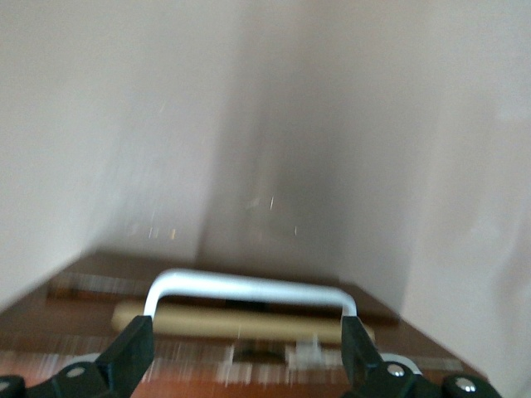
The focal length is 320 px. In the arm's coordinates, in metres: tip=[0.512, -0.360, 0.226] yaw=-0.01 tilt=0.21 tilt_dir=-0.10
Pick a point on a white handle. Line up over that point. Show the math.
White handle: pixel (249, 288)
Going straight down, the gripper lands at: (219, 234)
Offset right in the image ≈ 0.012 m
Offset up in the image ≈ -0.011 m
Image right, in the arm's axes = (cos(yaw), sin(yaw)) = (cos(-0.01), sin(-0.01)) = (1.000, -0.010)
Image up, in the arm's axes = (-sin(yaw), cos(yaw)) = (0.010, 1.000)
Move = offset right × image right + offset up × image up = 0.012 × (1.000, -0.010) + (-0.011) × (0.010, 1.000) = (0.012, -0.011) m
Goal = tip + move = (0.512, -0.360) + (0.012, -0.011) = (0.524, -0.371) m
Distance to move = √(0.012² + (-0.011)²) = 0.016 m
Lined up before moving (within 0.02 m)? 0.016 < 0.02, so yes
